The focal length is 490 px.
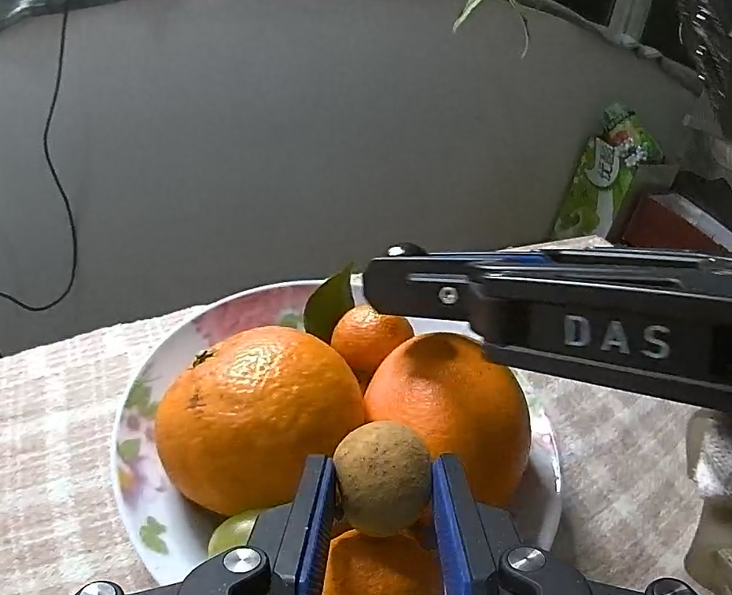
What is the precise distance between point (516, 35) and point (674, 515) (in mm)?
614

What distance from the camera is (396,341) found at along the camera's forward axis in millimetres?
204

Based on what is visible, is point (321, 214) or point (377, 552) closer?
point (377, 552)

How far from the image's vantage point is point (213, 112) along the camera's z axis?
0.467m

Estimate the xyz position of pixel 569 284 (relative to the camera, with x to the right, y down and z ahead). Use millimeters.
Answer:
(37, -3, 82)

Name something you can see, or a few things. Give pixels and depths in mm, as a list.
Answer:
- green grape [234, 528]: 125 mm
- small brown round fruit [382, 477]: 111 mm
- green packet [605, 167]: 762 mm
- flowered white plate [134, 404]: 171 mm

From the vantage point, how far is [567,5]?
1.475m

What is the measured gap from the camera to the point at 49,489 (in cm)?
16.5

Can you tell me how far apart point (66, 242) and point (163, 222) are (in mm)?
117

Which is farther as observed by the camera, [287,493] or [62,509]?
[62,509]

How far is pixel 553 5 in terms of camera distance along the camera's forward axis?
1.896 feet

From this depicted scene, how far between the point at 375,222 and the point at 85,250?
385mm

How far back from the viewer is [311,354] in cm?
15.4

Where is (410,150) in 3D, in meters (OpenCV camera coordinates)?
(0.058, -0.198, 0.626)

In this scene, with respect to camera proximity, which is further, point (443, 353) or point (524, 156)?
point (524, 156)

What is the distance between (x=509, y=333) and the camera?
0.096m

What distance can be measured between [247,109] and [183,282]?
0.746 feet

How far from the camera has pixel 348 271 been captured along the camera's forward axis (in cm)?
22.7
